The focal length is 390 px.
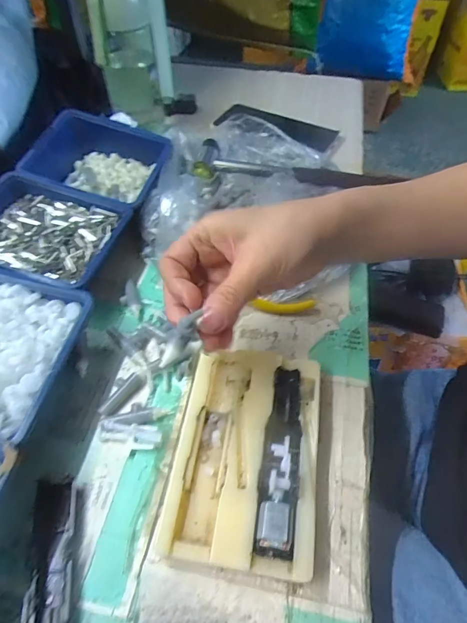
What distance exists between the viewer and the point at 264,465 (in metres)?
0.25

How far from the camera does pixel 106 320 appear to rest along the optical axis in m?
0.34

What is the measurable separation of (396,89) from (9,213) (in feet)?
6.99

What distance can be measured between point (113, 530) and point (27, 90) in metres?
0.47

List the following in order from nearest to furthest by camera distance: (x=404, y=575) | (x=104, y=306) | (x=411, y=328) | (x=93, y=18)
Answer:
(x=404, y=575)
(x=104, y=306)
(x=93, y=18)
(x=411, y=328)

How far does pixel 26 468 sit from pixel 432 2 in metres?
2.50

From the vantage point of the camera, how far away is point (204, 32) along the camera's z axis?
2.392ft

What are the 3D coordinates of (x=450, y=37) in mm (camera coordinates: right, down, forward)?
(1040, -1313, 1883)

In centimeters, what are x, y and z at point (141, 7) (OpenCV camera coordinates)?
(-9.7, -32.1, 41.4)

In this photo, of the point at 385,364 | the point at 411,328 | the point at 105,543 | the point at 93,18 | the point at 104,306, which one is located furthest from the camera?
the point at 385,364

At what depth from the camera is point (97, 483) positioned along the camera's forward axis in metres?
0.26

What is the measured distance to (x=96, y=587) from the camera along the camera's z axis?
0.23 m

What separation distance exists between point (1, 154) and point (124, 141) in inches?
4.97

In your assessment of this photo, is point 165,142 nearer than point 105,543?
No

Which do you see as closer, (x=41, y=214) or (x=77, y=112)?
(x=41, y=214)

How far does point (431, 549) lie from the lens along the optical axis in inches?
11.32

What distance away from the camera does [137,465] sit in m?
0.27

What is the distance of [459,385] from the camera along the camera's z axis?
377 millimetres

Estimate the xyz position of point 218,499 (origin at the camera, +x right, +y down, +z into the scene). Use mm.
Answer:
(-9, 116, 243)

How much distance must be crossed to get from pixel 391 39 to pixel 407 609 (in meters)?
2.17

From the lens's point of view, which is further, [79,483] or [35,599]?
[79,483]

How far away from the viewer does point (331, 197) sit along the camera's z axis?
0.25 metres

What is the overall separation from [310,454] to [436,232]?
7.12 inches
